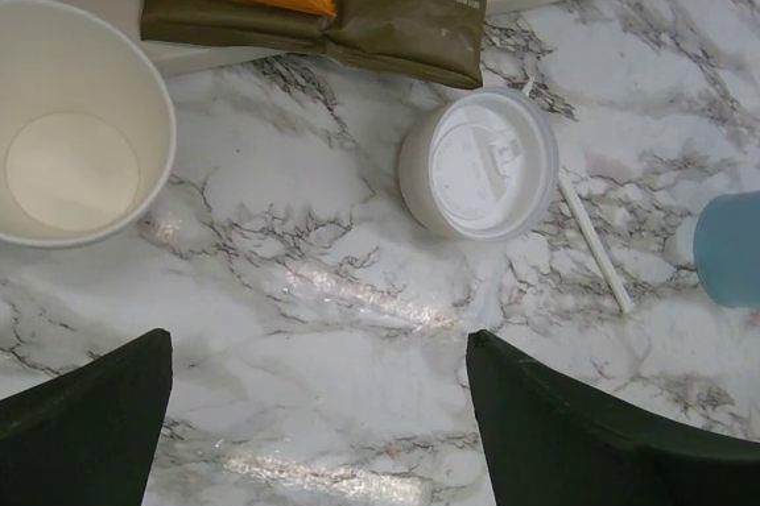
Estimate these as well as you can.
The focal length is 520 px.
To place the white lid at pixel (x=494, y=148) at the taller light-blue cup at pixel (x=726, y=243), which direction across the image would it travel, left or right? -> right
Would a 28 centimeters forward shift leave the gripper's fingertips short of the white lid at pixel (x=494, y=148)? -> no
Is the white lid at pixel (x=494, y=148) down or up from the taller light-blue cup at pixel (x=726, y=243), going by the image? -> up
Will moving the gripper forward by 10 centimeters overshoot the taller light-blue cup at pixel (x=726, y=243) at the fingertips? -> no
